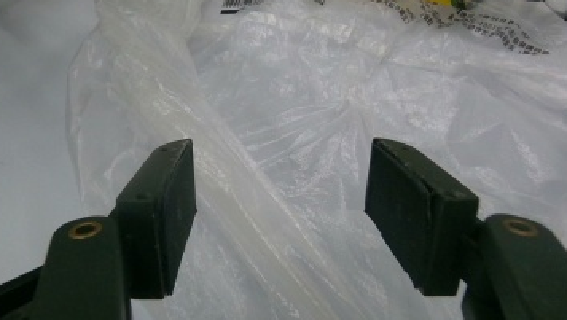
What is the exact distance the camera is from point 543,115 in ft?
0.525

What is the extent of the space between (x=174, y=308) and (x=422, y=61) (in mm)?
170

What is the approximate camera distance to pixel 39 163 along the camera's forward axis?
19.1cm

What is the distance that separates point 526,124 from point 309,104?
0.321ft

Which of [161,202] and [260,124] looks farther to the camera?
[260,124]

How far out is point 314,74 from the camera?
0.630 ft

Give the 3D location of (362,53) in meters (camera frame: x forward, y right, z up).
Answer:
(0.194, 0.043, 0.059)

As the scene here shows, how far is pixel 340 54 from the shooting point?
19.5 centimetres

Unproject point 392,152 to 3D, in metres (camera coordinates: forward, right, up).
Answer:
(0.095, 0.029, 0.002)

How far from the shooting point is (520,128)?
0.159 m

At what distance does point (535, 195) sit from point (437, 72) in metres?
0.073

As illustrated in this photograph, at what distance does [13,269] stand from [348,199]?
165mm

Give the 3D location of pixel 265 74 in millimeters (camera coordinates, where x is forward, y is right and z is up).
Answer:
(197, -11, 49)

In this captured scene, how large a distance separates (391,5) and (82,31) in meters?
0.214

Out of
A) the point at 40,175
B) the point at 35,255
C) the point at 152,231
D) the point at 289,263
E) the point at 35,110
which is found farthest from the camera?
the point at 35,110

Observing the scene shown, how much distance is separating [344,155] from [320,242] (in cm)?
4.3

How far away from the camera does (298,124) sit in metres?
0.177

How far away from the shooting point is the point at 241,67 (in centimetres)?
20.3

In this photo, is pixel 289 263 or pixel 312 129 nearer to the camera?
pixel 289 263

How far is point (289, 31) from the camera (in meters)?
0.210

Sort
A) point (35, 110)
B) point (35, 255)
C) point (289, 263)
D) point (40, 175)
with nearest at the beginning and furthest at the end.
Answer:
1. point (289, 263)
2. point (35, 255)
3. point (40, 175)
4. point (35, 110)

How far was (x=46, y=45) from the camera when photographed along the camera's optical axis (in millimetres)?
240

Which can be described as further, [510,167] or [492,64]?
[492,64]
